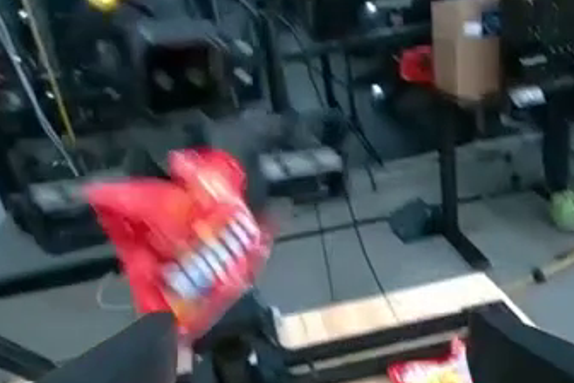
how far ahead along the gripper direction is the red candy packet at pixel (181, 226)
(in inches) 5.1 in
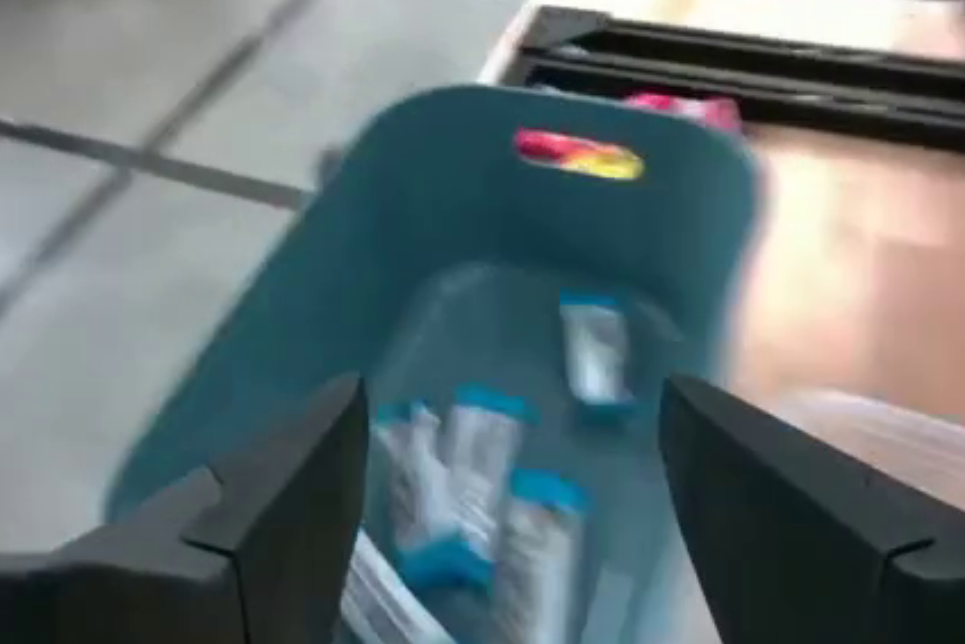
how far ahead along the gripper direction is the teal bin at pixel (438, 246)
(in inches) 11.5 in
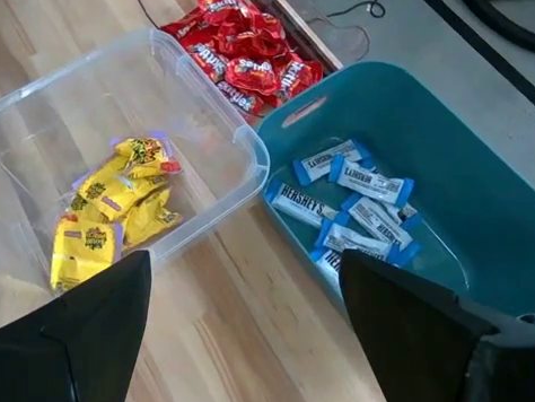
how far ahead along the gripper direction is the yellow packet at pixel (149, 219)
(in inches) 10.6 in
